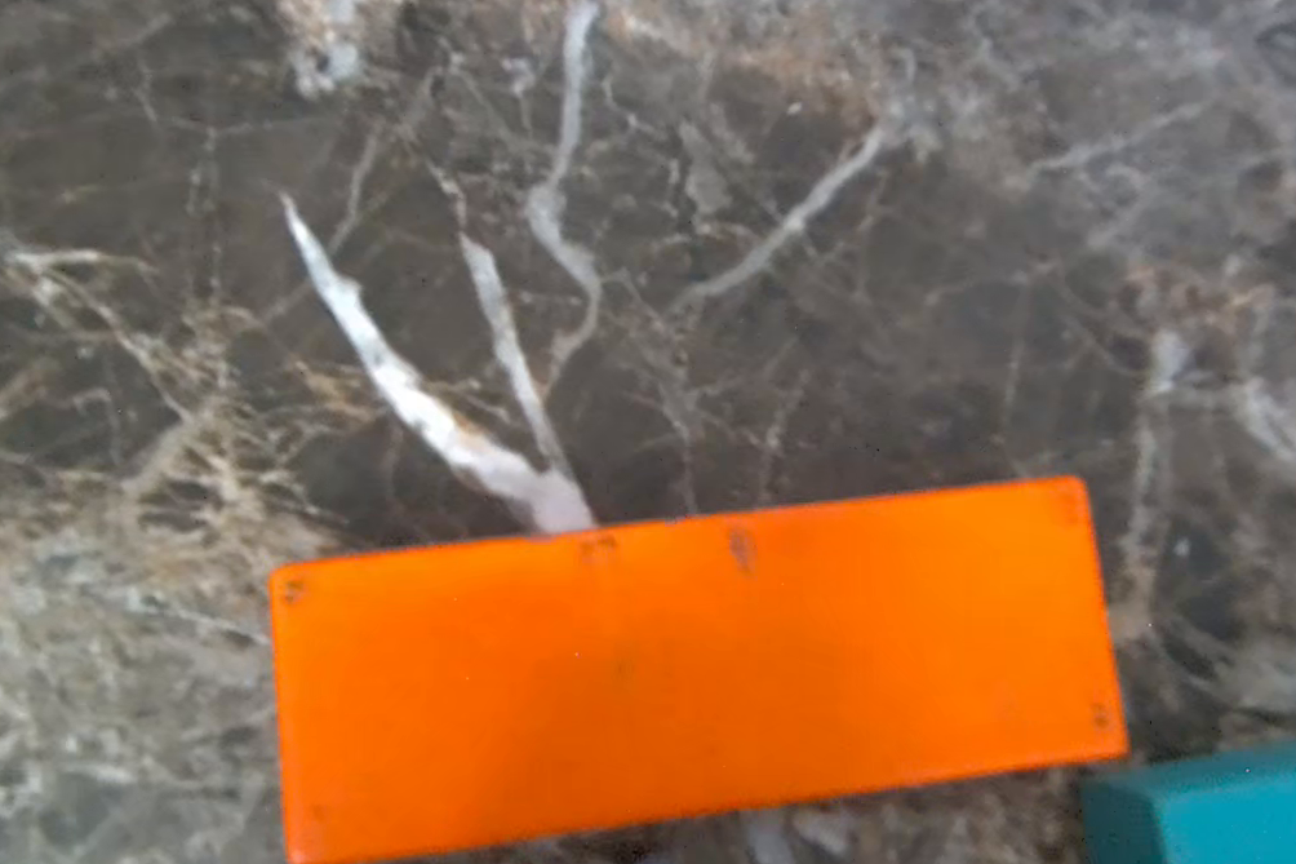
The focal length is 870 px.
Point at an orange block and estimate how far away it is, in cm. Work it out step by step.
Pixel: (776, 656)
Endpoints: (279, 720), (1104, 606)
Span in pixels = sqrt((1104 - 279)**2 + (720 - 606)**2) = 833 px
Real span ~ 8.8 cm
Depth = focal length * real span / span in pixels = 870 * 8.8 / 833 = 9.2 cm
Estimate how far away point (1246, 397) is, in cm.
11.6
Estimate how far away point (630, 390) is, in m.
0.109
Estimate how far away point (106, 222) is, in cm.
10.6
